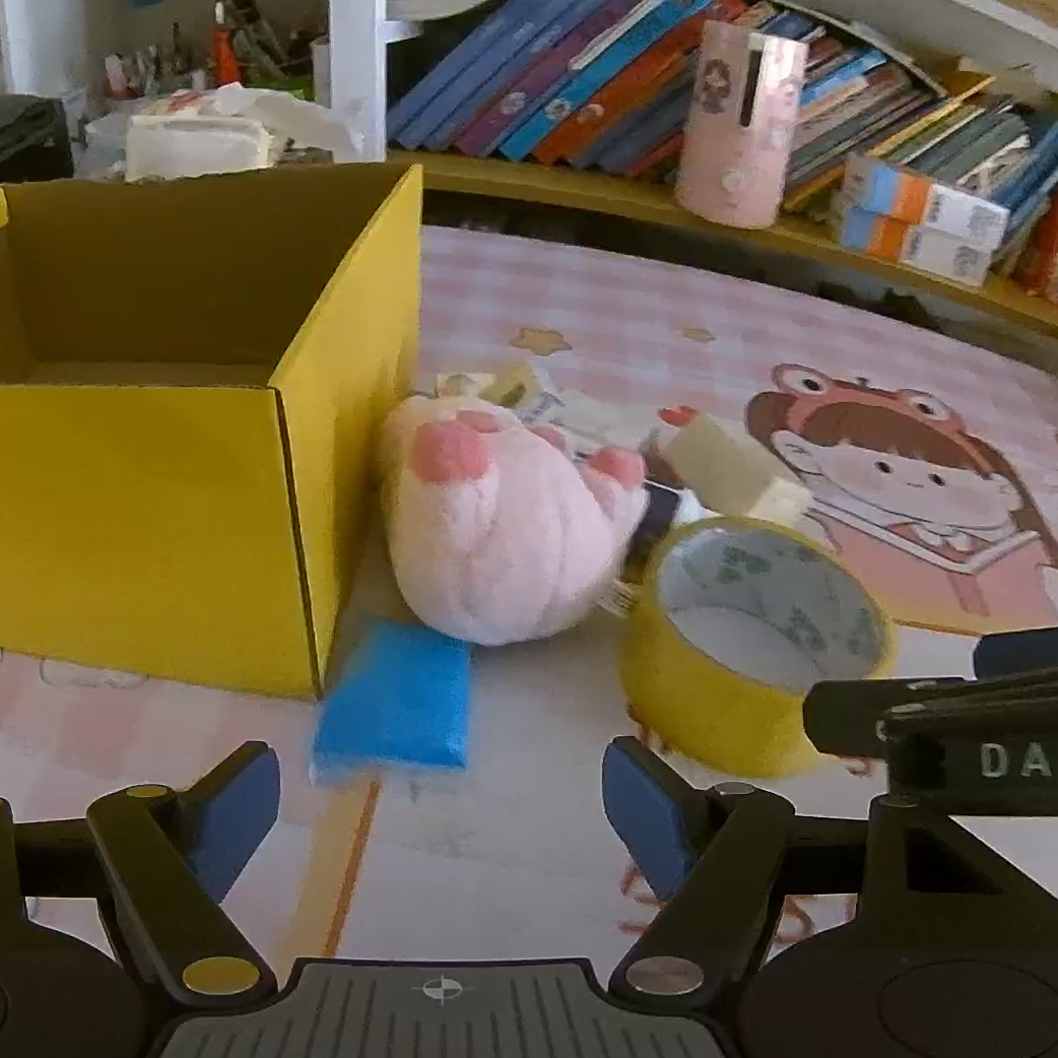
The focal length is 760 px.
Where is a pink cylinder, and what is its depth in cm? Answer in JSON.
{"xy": [744, 125], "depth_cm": 45.9}
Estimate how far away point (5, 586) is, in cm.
22.6
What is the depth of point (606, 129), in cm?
56.4
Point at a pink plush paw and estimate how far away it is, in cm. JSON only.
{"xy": [506, 521], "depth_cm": 22.0}
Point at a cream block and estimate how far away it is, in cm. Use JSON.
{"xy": [734, 470], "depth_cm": 29.6}
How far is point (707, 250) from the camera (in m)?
0.650
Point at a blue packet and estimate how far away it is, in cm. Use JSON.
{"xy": [397, 709], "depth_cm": 23.7}
